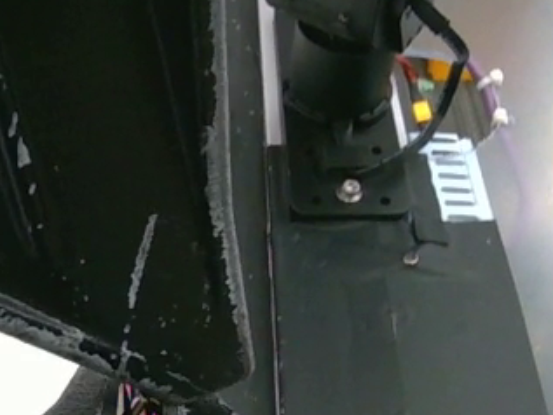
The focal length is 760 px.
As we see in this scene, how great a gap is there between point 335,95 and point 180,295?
1.263 feet

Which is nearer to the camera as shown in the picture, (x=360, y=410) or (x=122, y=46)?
(x=122, y=46)

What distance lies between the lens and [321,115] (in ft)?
1.595

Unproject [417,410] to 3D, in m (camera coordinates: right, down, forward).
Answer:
(0.068, 0.100, 0.379)

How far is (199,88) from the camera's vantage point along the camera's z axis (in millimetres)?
82

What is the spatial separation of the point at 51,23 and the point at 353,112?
1.360 ft

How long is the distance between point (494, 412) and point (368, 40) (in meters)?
0.199

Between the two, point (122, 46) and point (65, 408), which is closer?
point (122, 46)

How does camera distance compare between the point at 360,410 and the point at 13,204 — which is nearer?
the point at 13,204

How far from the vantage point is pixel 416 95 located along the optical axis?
1.751 ft

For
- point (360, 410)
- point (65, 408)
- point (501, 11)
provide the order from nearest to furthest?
point (65, 408)
point (360, 410)
point (501, 11)

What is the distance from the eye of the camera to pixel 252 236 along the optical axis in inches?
17.59

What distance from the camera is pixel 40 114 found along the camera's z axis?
81 millimetres

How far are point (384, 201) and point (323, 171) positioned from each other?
0.040 meters

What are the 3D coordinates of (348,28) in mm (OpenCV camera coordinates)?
(35, -93, 414)

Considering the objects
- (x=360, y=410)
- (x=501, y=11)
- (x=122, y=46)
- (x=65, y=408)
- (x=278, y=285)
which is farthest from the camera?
(x=501, y=11)

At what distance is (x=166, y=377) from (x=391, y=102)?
432 millimetres

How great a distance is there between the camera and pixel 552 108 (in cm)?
52.7

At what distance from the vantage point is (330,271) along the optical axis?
0.429 meters

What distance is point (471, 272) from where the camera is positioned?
0.435m

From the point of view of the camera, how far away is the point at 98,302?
0.095m

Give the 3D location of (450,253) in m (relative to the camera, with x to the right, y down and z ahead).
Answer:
(0.095, 0.027, 0.442)

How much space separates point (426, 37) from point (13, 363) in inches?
14.05
